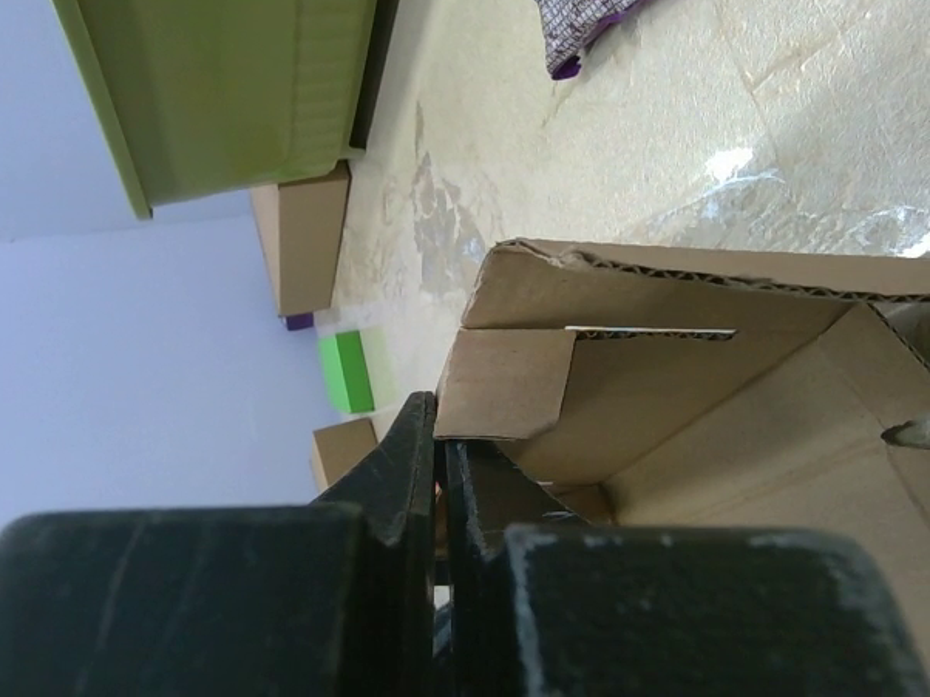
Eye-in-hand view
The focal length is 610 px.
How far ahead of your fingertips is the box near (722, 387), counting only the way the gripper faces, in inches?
0.3 inches.

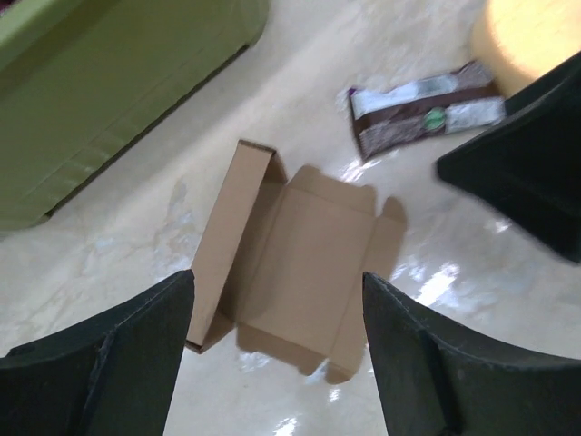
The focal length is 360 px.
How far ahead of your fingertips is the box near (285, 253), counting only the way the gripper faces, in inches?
3.8 inches.

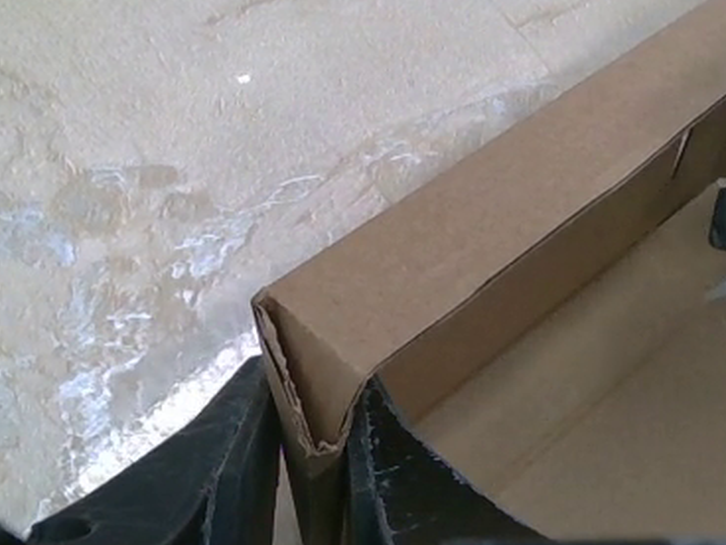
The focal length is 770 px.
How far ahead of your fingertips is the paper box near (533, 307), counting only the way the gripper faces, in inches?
1.5 inches.

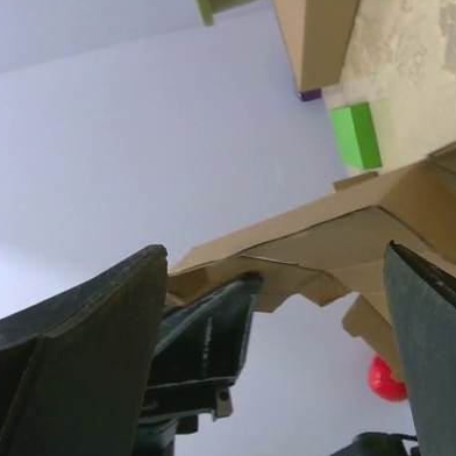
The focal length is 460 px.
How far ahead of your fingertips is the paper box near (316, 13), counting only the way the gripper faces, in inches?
15.3 inches.

